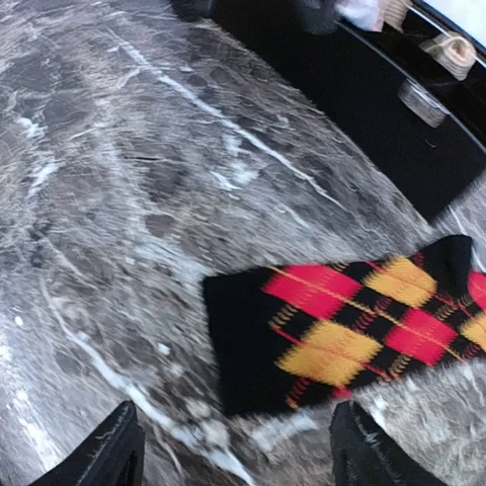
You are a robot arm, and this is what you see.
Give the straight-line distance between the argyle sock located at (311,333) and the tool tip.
8.1 centimetres

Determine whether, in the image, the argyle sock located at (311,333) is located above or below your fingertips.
above

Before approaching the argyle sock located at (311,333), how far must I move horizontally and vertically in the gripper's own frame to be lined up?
right 3.6 centimetres and down 2.4 centimetres

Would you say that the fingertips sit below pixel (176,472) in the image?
no

